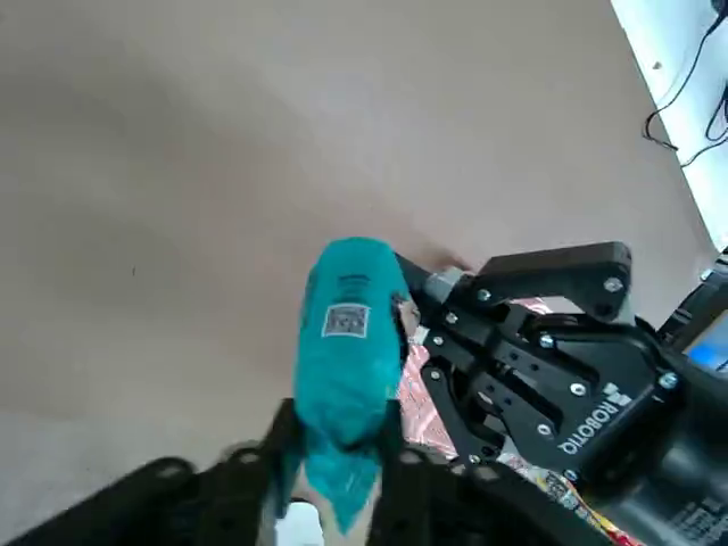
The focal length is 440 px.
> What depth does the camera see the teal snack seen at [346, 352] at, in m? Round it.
0.13
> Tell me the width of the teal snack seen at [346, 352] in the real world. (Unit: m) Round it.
0.03
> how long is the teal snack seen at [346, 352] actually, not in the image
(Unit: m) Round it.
0.09
